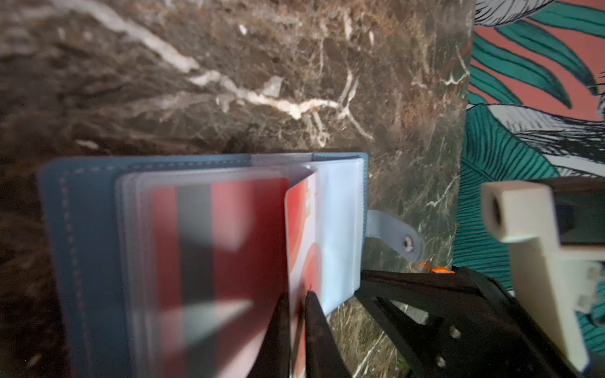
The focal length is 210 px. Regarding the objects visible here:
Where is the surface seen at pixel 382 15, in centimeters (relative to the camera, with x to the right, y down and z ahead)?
(6.6, -12.0, 16.3)

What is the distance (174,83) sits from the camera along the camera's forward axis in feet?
0.24

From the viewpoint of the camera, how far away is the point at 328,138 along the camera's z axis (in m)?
0.14

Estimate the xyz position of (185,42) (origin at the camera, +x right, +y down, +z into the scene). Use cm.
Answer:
(-3.9, -4.6, 7.5)

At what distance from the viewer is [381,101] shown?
176 millimetres

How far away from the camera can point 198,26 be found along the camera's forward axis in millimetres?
78

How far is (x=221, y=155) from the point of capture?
88 millimetres

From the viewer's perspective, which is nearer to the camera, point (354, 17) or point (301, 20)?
point (301, 20)

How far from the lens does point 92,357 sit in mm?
63

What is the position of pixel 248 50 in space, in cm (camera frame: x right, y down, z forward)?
(-2.1, -5.4, 9.2)

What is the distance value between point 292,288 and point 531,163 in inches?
21.77

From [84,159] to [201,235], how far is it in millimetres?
39

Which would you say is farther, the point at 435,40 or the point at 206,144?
the point at 435,40

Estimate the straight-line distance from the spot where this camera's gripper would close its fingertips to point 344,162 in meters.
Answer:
0.08

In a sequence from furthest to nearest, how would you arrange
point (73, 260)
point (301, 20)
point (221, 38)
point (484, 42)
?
point (484, 42)
point (301, 20)
point (221, 38)
point (73, 260)

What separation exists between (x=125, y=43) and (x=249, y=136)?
0.05 metres

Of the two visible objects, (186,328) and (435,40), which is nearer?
(186,328)

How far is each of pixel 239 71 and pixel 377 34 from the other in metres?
0.13

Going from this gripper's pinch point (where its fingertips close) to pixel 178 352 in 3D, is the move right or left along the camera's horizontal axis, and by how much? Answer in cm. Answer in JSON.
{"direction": "left", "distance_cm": 4.2}

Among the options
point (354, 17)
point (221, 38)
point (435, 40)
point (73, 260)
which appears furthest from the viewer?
point (435, 40)

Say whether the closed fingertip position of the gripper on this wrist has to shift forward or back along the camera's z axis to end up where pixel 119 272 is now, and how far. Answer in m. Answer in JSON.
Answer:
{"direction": "back", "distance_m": 0.030}

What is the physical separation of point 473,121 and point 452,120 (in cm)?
18.4

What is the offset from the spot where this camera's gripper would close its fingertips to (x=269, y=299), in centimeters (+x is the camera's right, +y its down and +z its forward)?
(-1.2, 0.2, 0.7)

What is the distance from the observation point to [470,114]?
45.8 cm

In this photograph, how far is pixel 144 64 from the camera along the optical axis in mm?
68

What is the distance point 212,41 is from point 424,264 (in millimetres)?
360

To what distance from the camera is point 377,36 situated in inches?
6.36
